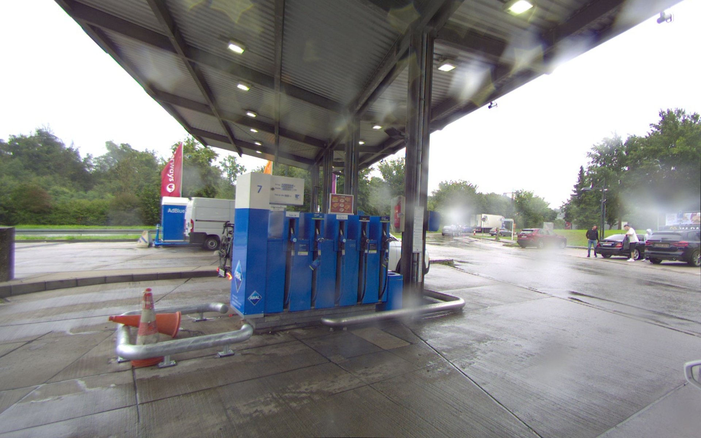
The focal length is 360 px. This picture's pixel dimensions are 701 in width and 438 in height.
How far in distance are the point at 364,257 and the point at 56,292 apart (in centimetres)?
595

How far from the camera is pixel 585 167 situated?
167 feet

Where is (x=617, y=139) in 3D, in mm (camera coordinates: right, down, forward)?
(35986, -10700, 48946)

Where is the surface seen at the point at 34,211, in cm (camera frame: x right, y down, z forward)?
(-3057, -94, 3454)

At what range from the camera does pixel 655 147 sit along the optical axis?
1684 inches

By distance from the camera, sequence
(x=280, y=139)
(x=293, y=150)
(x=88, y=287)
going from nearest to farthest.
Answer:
(x=88, y=287) → (x=280, y=139) → (x=293, y=150)

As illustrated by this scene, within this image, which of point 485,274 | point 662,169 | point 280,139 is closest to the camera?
point 485,274

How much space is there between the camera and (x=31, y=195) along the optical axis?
112ft

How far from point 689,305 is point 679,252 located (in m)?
12.7

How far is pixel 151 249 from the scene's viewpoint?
617 inches

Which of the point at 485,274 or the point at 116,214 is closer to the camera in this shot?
the point at 485,274

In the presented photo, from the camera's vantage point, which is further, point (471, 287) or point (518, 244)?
point (518, 244)

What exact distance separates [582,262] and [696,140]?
105ft

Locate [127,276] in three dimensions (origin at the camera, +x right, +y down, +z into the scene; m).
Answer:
(-5.18, 1.21, 8.24)

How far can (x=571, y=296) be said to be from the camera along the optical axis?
7447mm

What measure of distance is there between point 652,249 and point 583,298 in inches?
532

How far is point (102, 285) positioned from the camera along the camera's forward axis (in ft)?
24.4

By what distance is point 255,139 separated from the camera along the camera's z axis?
20.1 m

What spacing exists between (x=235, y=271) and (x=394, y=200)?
2.98m

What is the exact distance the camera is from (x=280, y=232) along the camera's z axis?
4.81 metres

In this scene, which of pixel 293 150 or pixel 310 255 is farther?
pixel 293 150

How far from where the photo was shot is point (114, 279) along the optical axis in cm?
797

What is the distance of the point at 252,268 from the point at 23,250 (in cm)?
1502
